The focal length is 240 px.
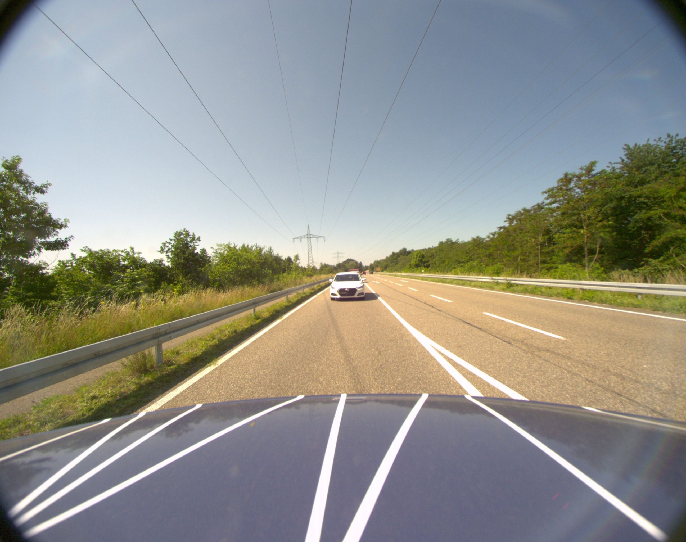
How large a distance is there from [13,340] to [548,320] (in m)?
13.1

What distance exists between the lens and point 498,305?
9.99 meters

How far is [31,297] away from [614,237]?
39.9m

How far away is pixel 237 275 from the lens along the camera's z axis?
18.4m

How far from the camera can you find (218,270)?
17823 millimetres

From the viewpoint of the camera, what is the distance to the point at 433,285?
2227 centimetres

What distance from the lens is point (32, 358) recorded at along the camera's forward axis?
4.86 m

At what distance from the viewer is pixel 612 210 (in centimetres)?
1837

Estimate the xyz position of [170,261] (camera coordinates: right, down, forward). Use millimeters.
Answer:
(-11875, -824, 16439)

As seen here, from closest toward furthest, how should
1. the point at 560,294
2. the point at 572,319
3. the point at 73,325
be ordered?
the point at 73,325
the point at 572,319
the point at 560,294

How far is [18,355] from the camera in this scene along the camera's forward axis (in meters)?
4.68

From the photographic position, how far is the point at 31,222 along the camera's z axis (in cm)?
1101

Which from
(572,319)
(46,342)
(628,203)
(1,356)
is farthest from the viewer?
(628,203)

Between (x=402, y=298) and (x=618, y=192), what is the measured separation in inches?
807

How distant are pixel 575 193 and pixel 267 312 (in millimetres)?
24500

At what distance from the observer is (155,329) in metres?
7.56

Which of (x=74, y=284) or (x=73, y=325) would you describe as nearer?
(x=73, y=325)

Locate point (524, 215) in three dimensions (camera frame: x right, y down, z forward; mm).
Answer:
(21243, -6849, 28432)

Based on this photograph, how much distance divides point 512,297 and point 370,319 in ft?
28.1

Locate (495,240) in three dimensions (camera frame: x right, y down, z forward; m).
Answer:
(20.19, -4.47, 32.16)

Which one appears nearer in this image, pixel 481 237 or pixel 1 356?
pixel 1 356

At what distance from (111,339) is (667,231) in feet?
99.5
